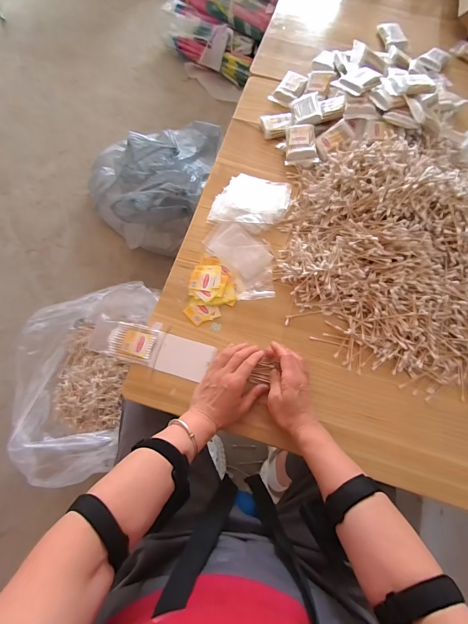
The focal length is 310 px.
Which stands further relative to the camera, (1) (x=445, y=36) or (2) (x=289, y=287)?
(1) (x=445, y=36)

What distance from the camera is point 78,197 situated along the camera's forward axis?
4.159ft

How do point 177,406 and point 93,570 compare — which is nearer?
point 93,570

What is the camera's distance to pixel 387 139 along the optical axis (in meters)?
0.545

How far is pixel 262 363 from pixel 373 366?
17.9cm

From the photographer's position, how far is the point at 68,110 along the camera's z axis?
4.335ft

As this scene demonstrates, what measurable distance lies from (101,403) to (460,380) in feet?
2.692

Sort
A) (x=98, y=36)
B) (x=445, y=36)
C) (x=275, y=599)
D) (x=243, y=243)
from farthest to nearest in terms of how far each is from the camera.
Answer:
(x=98, y=36)
(x=445, y=36)
(x=243, y=243)
(x=275, y=599)

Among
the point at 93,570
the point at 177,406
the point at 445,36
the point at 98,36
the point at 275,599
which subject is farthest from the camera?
the point at 98,36

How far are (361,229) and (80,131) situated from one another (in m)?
1.364

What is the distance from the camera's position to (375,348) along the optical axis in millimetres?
504

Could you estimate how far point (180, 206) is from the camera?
1026 millimetres

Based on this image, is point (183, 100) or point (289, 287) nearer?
point (289, 287)

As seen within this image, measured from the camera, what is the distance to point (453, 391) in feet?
1.582

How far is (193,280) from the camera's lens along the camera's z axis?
1.811 feet

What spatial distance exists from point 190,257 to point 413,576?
513 mm

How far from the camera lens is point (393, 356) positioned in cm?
49.9

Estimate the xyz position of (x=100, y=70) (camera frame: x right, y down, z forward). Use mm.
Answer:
(-626, -1137, 1462)

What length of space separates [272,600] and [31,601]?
205 mm

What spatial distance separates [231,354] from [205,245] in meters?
0.212

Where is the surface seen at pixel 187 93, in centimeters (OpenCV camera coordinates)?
(-20.3, -95.7, 136.6)

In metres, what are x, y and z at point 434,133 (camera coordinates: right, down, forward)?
(0.365, -0.325, 0.566)

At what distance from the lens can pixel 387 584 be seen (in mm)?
283
